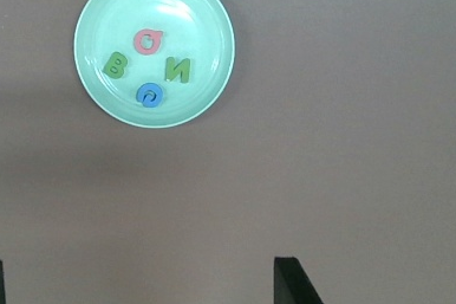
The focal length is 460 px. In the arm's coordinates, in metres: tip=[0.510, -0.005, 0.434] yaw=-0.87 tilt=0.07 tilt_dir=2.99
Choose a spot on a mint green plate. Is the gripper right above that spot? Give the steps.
Mint green plate: pixel (155, 38)
Where the gripper would land: (175, 91)
Error right in the picture ≈ -0.025 m
Error up in the picture ≈ 0.068 m
Picture right, in the arm's axes = (cos(yaw), sin(yaw)) = (cos(-0.87), sin(-0.87)) = (0.645, -0.764)
Picture up, in the arm's axes = (-sin(yaw), cos(yaw)) = (0.764, 0.645)
Move = error right × picture right + error up × picture up = -0.025 × (0.645, -0.764) + 0.068 × (0.764, 0.645) = (0.036, 0.063) m
Target = tip + move = (0.510, -0.005) + (0.036, 0.063) = (0.546, 0.058) m
Distance to move = √(0.036² + 0.063²) = 0.073 m
Lined up (within 0.02 m)? 0.073 ≥ 0.02, so no
